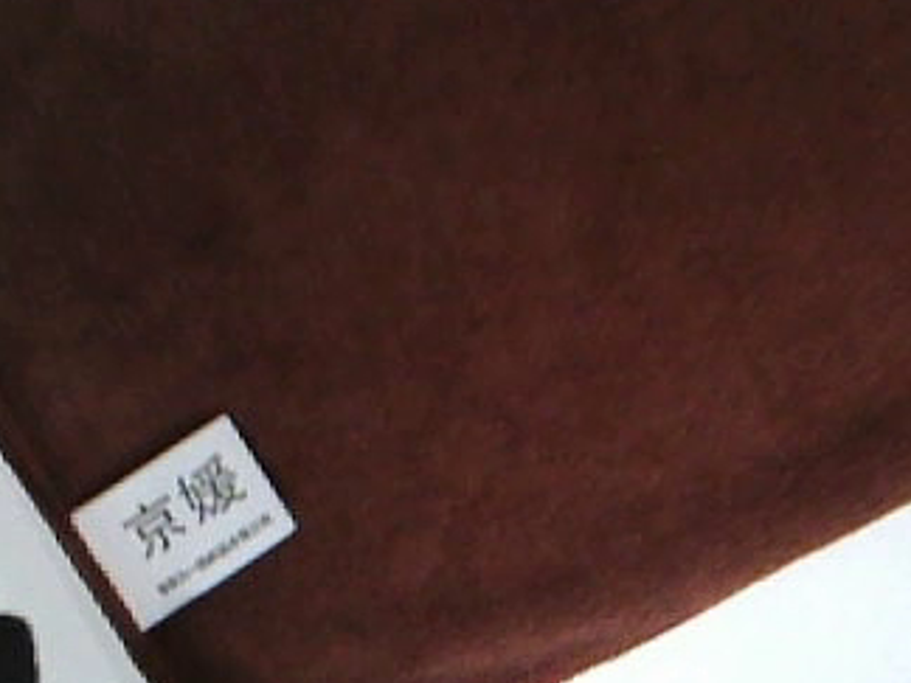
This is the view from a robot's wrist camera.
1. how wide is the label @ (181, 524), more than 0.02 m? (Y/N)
Y.
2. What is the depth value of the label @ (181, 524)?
10.6 in.
